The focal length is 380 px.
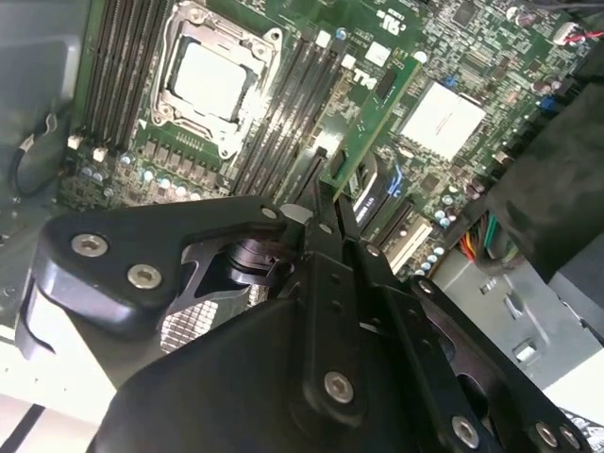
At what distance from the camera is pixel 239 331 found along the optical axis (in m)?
0.08

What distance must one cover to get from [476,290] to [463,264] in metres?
0.03

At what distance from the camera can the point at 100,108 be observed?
27.9cm

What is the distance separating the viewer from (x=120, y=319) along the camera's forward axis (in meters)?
0.07

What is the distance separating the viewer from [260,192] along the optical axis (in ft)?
1.01

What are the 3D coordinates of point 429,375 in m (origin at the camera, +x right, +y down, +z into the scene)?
(0.027, 0.031, 0.077)

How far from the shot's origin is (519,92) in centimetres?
25.7

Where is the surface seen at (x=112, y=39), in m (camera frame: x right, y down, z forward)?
(-0.130, -0.127, 0.255)

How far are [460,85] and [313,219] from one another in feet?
0.62

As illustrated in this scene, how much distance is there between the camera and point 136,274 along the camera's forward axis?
0.241ft

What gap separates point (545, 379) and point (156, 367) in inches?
8.54

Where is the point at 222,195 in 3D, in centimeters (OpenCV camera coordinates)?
(-6.6, -2.3, 31.5)

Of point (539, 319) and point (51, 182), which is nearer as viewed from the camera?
point (539, 319)

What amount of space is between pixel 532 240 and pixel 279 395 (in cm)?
20.5

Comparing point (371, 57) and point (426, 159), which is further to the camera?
point (426, 159)

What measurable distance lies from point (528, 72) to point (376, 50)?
0.342ft

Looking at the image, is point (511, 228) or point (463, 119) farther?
point (463, 119)

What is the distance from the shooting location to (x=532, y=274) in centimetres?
23.7

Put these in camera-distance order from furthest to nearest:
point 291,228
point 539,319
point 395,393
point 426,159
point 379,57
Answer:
point 426,159
point 379,57
point 539,319
point 291,228
point 395,393

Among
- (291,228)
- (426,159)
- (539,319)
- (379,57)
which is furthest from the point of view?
(426,159)

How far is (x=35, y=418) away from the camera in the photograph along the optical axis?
1321 millimetres

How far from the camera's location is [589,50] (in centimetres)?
24.0

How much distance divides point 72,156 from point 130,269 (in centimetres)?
28.6
